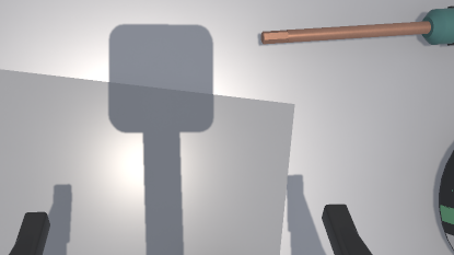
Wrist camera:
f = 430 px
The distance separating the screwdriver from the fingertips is 12.7 centimetres.
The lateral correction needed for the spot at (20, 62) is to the left.
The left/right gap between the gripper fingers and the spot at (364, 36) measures 7.5 centimetres to the right.
